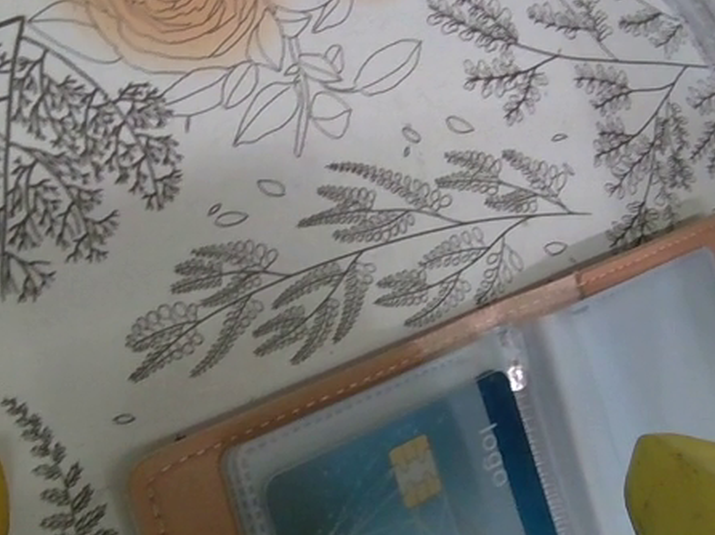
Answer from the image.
From the lens, the desk @ [26, 52] is about 10.0 cm away.
Between the blue credit card @ [427, 516] and the surface at [8, 362], the one that comes first in depth is the surface at [8, 362].
In this image, the depth of the surface at [141, 293] is roughly 10.5 cm.
